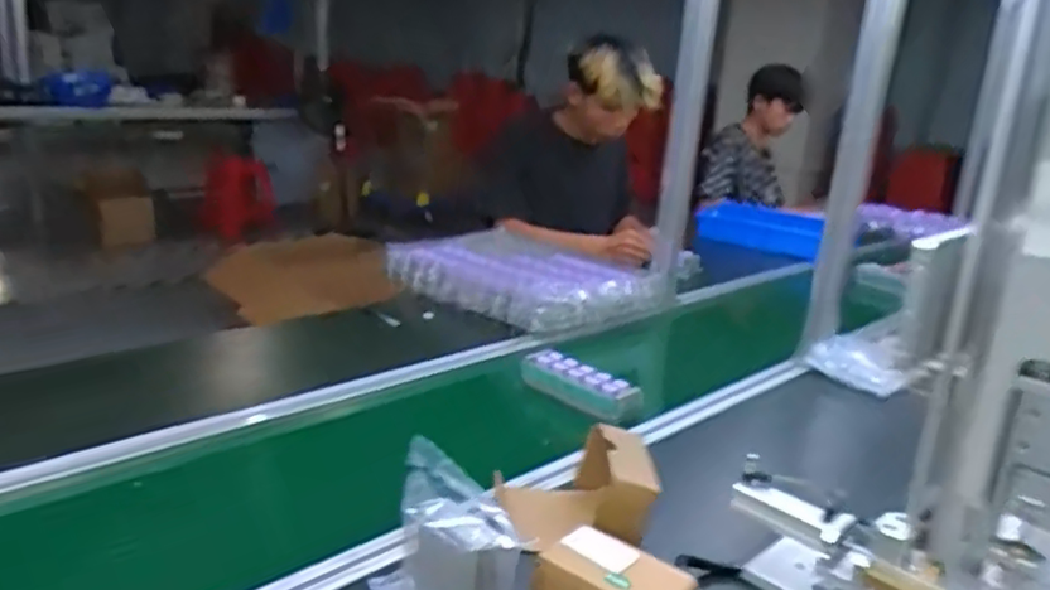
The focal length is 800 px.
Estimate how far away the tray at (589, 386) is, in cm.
120.7
